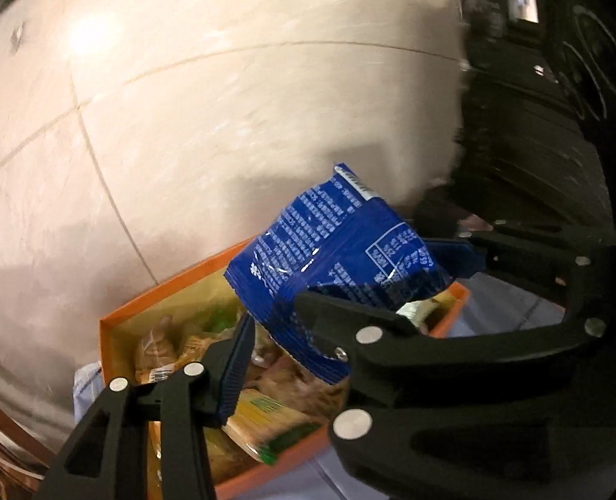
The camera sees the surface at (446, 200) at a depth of 13 inches.
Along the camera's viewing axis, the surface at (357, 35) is 8 inches out.
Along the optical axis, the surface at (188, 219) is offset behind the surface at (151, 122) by 3 inches.
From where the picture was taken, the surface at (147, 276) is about 10 inches away.
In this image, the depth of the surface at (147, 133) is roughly 7 inches.
